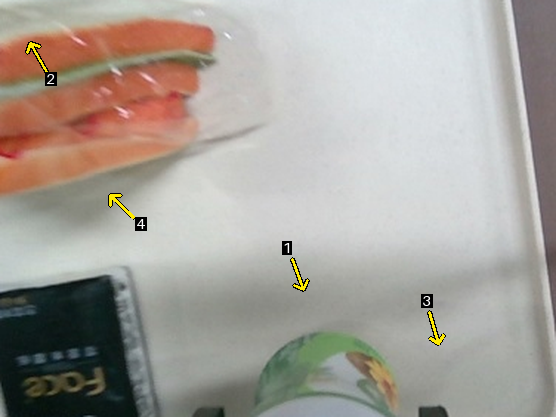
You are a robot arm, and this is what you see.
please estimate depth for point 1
About 0.257 m
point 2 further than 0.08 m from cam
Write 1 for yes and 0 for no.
1
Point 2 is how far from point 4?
About 0.101 m
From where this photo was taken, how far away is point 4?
About 0.264 m
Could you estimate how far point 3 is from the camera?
About 0.252 m
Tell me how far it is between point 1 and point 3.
About 0.067 m
